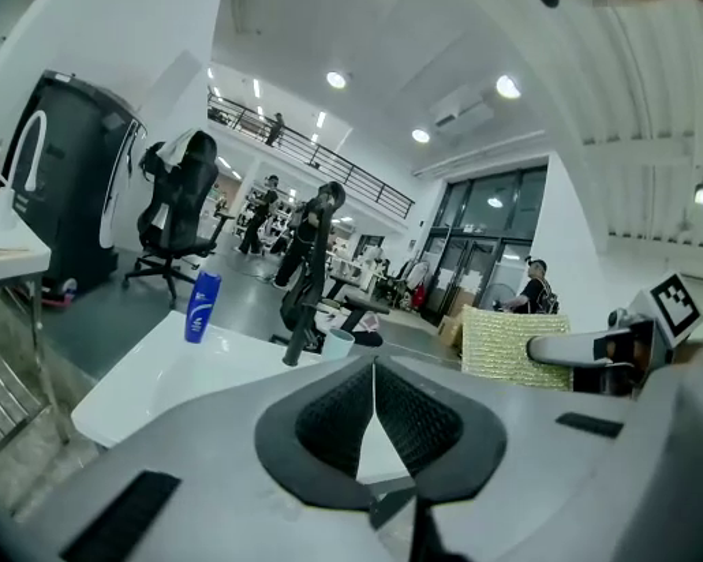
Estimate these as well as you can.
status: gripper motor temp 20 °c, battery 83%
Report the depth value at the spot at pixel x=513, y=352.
0.6 ft

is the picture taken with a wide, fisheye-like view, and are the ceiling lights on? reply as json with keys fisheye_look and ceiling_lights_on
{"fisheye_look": true, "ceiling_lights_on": true}

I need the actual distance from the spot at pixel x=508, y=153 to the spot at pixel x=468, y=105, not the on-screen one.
5.2 ft

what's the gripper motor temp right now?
20 °c

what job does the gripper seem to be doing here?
maybe handling a yellowish textured cloth, not certain

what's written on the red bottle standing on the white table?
the bottle is blue, not red; the writing isn't clear

